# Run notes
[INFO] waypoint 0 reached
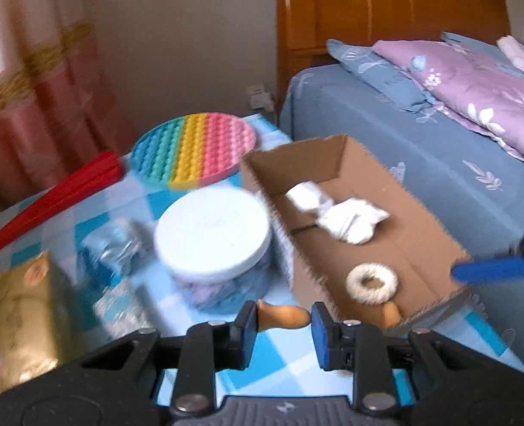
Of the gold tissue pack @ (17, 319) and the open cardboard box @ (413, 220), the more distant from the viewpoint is the open cardboard box.
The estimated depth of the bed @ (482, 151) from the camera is 26.1 in.
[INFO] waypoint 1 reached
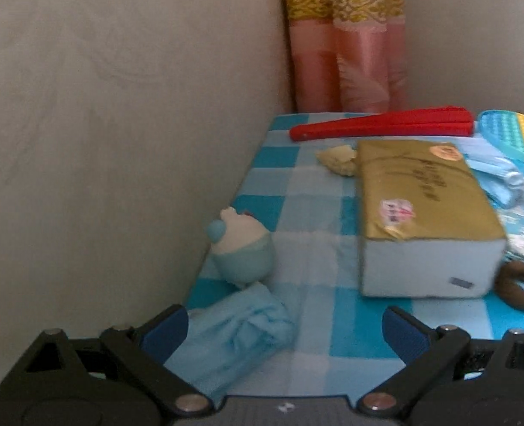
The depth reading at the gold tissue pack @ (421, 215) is 6.9 in.
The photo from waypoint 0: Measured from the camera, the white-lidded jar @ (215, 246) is 9.8 in away.
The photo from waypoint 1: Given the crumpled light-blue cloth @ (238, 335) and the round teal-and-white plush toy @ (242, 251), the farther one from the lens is the round teal-and-white plush toy.
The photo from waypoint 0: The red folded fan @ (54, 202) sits 15.5 in from the camera.
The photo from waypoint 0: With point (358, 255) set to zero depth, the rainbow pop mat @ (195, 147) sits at 6.1 in.
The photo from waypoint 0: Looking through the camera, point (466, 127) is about 29.2 in away.
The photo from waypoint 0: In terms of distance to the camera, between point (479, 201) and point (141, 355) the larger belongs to point (479, 201).
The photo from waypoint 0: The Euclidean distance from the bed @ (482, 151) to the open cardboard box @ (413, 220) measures 23.0 in.
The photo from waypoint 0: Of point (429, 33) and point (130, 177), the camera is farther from point (429, 33).
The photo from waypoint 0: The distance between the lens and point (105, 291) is 11.1 in.
